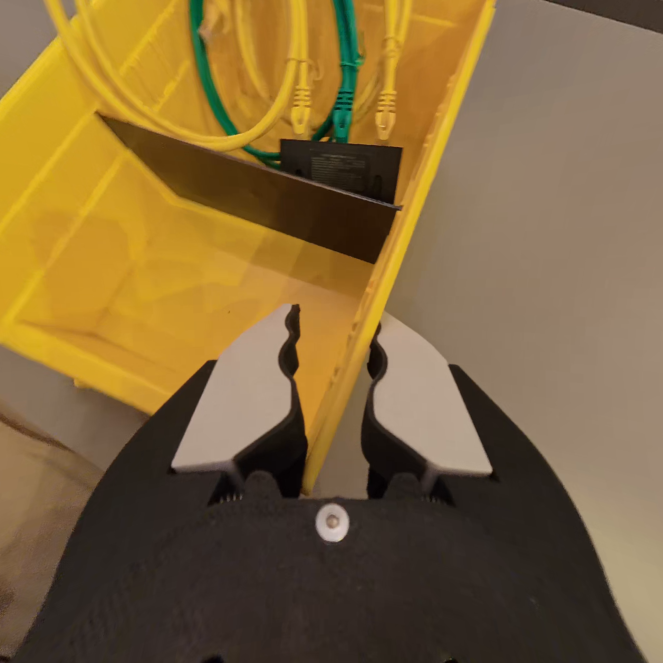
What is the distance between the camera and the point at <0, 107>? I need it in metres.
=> 0.132 metres
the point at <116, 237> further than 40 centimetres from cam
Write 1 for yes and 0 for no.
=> 0
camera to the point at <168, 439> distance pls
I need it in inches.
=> 2.6 inches
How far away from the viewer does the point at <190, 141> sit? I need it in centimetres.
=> 16.1 centimetres
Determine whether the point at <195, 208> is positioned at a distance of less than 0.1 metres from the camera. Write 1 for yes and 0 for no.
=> 0
